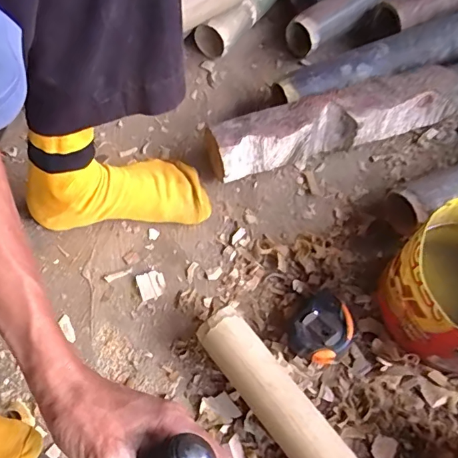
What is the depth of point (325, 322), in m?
0.462
